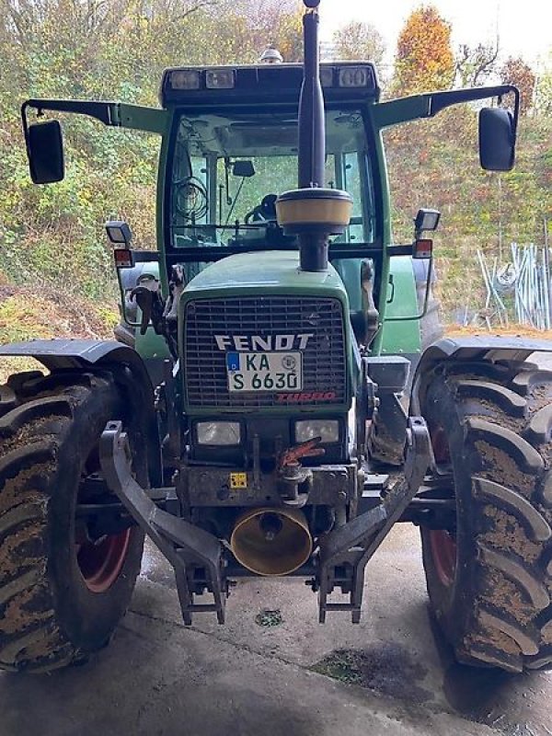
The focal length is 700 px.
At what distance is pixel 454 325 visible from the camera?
38.0 ft

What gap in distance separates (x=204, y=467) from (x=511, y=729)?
4.62 ft

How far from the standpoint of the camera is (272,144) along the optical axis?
11.5 feet

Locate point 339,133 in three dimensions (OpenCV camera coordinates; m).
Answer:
(0.31, -1.17, 3.50)

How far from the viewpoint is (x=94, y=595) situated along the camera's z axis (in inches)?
109

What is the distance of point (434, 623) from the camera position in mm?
3031

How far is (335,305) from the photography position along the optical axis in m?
2.28

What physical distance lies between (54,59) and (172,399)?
36.0 ft

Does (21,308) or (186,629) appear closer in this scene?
(186,629)

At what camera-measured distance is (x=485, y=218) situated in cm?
1238

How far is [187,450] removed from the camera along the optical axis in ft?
8.02

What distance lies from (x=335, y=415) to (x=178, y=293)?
40.6 inches

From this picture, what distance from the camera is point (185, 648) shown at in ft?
9.57

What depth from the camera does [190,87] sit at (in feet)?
10.7

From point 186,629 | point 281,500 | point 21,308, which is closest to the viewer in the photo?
point 281,500

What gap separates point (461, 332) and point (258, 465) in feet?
29.6

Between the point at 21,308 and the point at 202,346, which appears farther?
the point at 21,308

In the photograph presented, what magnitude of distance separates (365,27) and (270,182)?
50.1 ft

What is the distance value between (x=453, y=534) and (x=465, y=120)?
38.3 ft

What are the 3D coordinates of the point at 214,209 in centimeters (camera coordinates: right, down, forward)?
(-31, -81, 356)

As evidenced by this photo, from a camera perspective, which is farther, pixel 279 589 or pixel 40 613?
pixel 279 589

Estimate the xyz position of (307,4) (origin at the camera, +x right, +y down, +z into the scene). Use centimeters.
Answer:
(12, -135, 260)

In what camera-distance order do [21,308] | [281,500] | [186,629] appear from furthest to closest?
[21,308], [186,629], [281,500]
